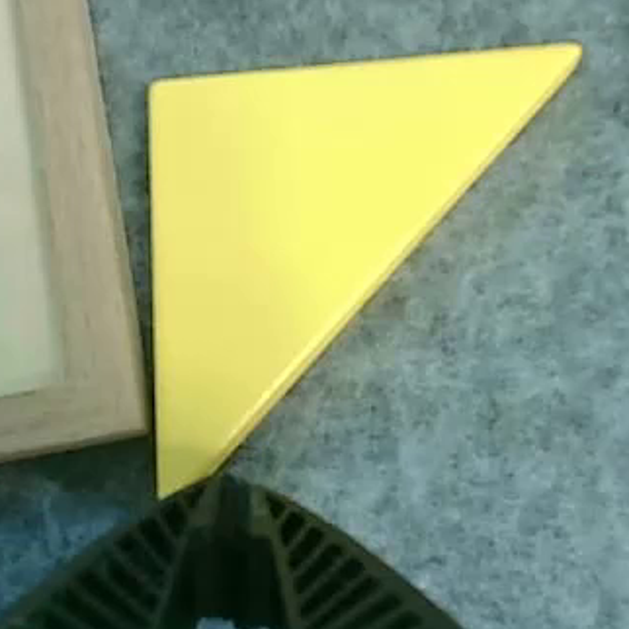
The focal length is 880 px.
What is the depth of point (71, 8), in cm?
14.5
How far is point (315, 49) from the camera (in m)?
0.145
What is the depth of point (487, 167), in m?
0.140
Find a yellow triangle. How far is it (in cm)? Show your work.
Position in the image: (301, 180)
Edge pixels: (161, 83), (382, 281)
Size in the image = √((382 - 161)² + (281 - 83)²) = 297 px
True size ≈ 4.8 cm
Distance = focal length · true size / size in the image = 880 · 4.8 / 297 = 14.2 cm
